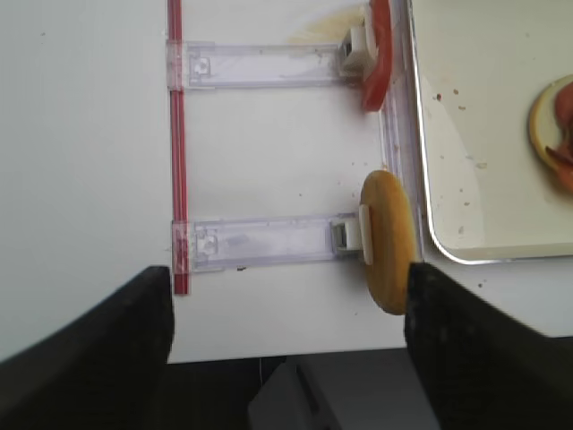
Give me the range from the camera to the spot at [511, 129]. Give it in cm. I'd say 35.8 cm.
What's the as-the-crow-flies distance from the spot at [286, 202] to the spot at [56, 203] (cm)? Roughly 16.9 cm in a straight line.
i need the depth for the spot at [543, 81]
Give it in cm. About 36.5 cm.
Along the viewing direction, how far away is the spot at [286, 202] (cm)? Maybe 33.9 cm.
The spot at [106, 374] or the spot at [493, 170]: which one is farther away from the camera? I think the spot at [493, 170].
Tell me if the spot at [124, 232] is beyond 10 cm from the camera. yep
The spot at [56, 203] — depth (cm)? About 32.6 cm from the camera.
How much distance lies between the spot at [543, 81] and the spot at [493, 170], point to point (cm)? Around 8.8 cm, point to point.
